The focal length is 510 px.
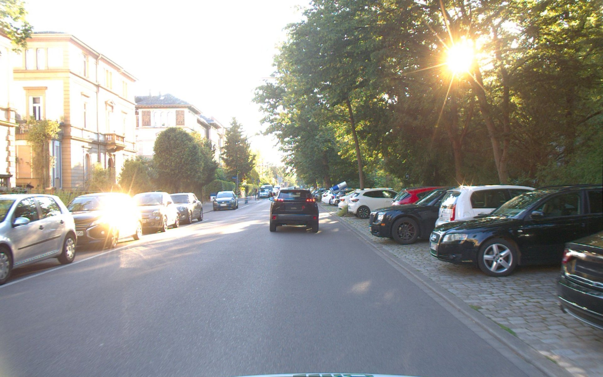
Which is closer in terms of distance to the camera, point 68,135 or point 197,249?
point 197,249

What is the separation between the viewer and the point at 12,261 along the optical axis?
29.0 ft

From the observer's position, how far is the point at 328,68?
19.4 metres

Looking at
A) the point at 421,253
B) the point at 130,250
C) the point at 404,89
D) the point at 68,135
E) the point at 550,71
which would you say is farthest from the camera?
the point at 68,135

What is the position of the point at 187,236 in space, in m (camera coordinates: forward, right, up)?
(15.85, -3.71, -1.51)

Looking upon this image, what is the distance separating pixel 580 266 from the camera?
4834 mm

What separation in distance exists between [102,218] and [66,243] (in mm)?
2766

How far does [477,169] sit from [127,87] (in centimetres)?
3713

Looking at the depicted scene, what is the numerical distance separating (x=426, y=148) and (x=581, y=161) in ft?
36.8

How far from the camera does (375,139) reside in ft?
93.2

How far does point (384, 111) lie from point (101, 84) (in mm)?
26864

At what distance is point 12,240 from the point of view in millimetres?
8720

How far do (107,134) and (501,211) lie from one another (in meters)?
41.4

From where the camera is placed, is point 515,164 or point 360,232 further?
point 515,164

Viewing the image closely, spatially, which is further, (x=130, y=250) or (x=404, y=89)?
(x=404, y=89)

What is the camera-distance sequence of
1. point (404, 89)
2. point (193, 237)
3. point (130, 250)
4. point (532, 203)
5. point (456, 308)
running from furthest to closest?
point (404, 89), point (193, 237), point (130, 250), point (532, 203), point (456, 308)

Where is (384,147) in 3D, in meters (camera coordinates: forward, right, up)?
(29.44, 4.54, 2.10)

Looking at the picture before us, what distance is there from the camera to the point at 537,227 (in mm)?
8656

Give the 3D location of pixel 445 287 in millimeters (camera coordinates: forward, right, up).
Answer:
(7657, 2097, -1464)

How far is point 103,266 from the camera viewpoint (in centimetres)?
935

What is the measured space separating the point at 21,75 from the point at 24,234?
34.5 m

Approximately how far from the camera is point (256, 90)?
56.5 meters

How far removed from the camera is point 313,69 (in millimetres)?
21227
